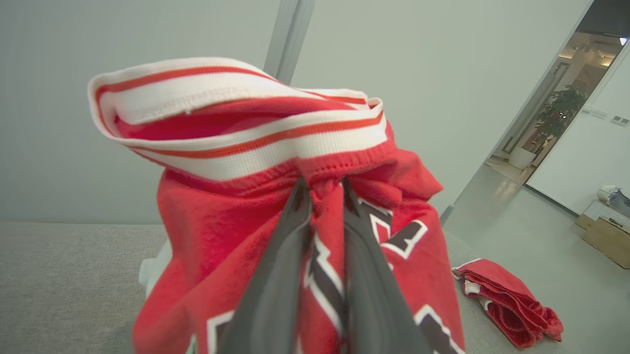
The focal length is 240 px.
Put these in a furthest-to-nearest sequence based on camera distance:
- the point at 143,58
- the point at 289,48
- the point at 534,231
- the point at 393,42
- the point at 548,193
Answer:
1. the point at 548,193
2. the point at 534,231
3. the point at 393,42
4. the point at 289,48
5. the point at 143,58

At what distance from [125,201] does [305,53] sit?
0.563 m

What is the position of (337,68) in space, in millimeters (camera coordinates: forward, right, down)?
(611, 59, -259)

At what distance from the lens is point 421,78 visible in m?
0.723

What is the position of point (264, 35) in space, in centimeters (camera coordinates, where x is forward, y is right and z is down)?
(50.8, -10.5, -28.6)

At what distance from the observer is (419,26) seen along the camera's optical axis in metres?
0.635

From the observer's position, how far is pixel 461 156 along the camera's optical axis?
39.62 inches

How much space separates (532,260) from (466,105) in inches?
61.93

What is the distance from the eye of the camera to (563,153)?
318.0cm

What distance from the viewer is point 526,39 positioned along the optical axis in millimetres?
801

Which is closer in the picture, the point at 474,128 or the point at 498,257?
the point at 474,128

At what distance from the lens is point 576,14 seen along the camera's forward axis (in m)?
0.831

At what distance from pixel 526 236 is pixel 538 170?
7.089ft

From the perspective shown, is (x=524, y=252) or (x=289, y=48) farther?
(x=524, y=252)

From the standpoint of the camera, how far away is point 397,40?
2.069 ft

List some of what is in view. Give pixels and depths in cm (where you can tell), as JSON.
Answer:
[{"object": "red cloth", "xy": [507, 300], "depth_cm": 36.5}, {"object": "garment", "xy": [236, 231]}]

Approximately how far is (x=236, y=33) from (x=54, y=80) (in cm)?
34.0

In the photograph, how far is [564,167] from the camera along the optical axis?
3146 millimetres
